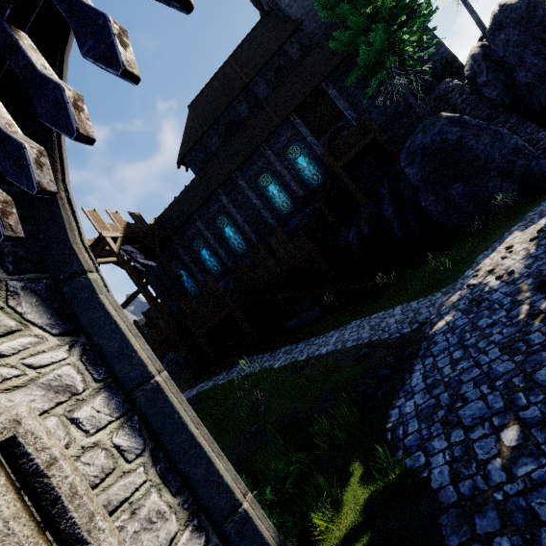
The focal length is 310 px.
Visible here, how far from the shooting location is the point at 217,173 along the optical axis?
83.7 feet

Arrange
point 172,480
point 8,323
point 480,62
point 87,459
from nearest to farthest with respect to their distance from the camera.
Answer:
point 87,459
point 8,323
point 172,480
point 480,62

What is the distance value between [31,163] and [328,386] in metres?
8.70

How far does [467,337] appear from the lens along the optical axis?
258 inches

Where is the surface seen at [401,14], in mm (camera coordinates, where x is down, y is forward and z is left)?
(-14106, 16679, -7040)

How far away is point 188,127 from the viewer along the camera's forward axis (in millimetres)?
30311

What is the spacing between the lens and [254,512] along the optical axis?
2.72 m

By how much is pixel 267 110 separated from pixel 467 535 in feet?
86.1

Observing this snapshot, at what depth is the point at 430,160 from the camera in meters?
16.0

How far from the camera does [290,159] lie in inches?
912

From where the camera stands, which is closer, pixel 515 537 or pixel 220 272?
pixel 515 537

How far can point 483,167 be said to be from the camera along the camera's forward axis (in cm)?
1502

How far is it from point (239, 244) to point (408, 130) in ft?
47.7

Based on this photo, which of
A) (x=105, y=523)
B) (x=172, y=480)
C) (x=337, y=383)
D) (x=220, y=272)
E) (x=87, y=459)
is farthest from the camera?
(x=220, y=272)

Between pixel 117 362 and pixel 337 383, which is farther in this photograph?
pixel 337 383

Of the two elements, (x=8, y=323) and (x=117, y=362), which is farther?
(x=117, y=362)

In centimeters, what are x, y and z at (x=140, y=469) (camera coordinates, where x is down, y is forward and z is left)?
(156, 247, 105)

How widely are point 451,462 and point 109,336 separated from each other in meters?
4.40

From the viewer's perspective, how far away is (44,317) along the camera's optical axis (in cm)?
267

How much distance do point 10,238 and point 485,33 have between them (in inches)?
928

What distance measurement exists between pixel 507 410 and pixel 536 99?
66.1ft

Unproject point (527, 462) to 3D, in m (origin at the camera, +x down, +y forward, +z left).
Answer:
(2.05, 3.22, -2.75)

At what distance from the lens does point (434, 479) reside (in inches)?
153
